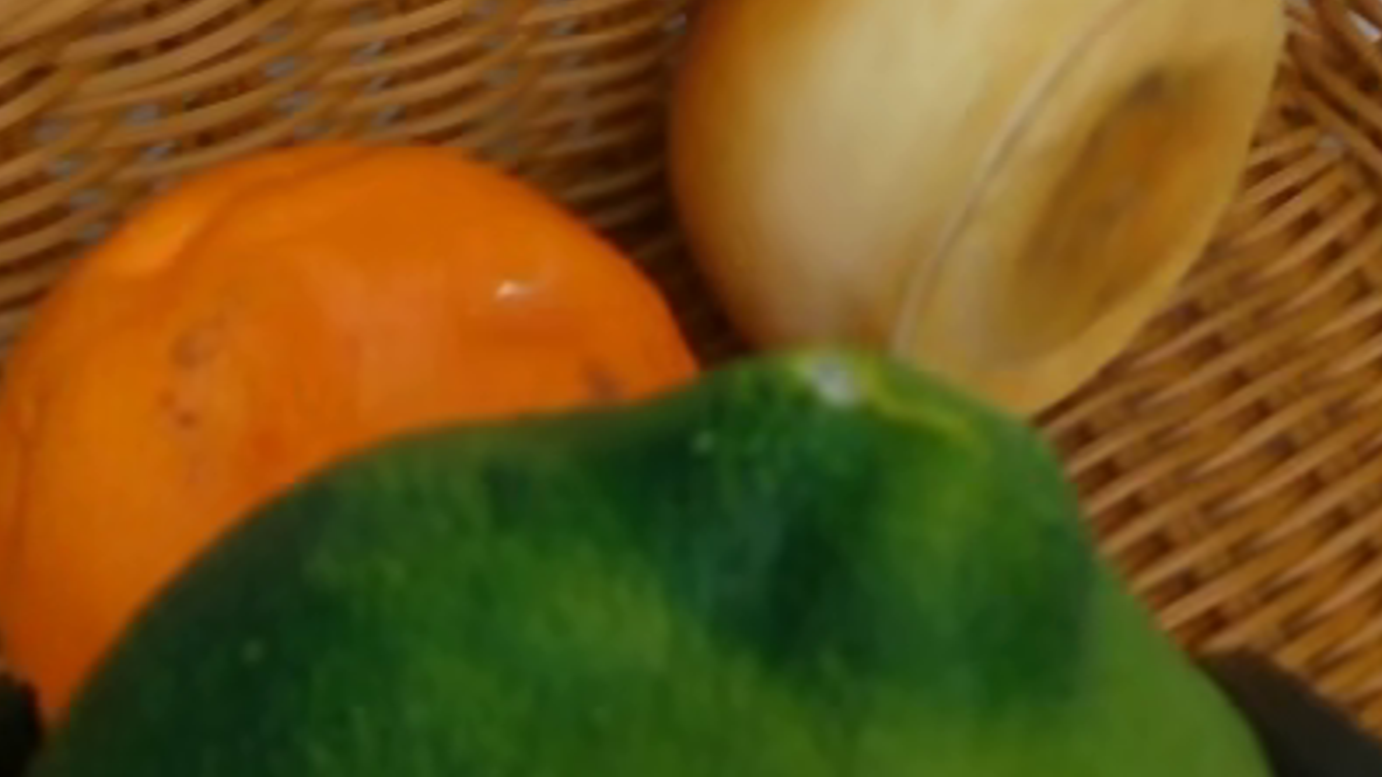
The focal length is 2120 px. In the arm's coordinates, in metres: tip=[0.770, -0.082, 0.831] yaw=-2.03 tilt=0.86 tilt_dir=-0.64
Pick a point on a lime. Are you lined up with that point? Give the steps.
Lime: at (659, 768)
Where the gripper would land if it went straight down: (593, 734)
Error right in the picture ≈ -0.008 m (measured in the arm's xy plane; from this camera angle, the point appears right of the landing spot)
Error up in the picture ≈ -0.011 m
Picture right, in the arm's axes = (cos(yaw), sin(yaw)) = (cos(-2.03), sin(-2.03)) = (-0.443, -0.896)
Picture up, in the arm's axes = (-sin(yaw), cos(yaw)) = (0.896, -0.443)
Move = error right × picture right + error up × picture up = -0.008 × (-0.443, -0.896) + (-0.011) × (0.896, -0.443) = (-0.006, 0.012) m
Target = tip + move = (0.770, -0.082) + (-0.006, 0.012) = (0.764, -0.070) m
Length of the move = √((-0.006)² + 0.012²) = 0.013 m
Lined up (within 0.02 m)? 0.013 < 0.02, so yes
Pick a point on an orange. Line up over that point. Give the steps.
Orange: at (292, 362)
Where the gripper would land if it went straight down: (593, 734)
Error right in the picture ≈ -0.015 m
Error up in the picture ≈ 0.043 m
Picture right, in the arm's axes = (cos(yaw), sin(yaw)) = (cos(-2.03), sin(-2.03)) = (-0.443, -0.896)
Picture up, in the arm's axes = (-sin(yaw), cos(yaw)) = (0.896, -0.443)
Move = error right × picture right + error up × picture up = -0.015 × (-0.443, -0.896) + 0.043 × (0.896, -0.443) = (0.045, -0.006) m
Target = tip + move = (0.770, -0.082) + (0.045, -0.006) = (0.815, -0.088) m
Length of the move = √(0.045² + (-0.006)²) = 0.045 m
Already lined up (within 0.02 m)? 0.045 ≥ 0.02, so no
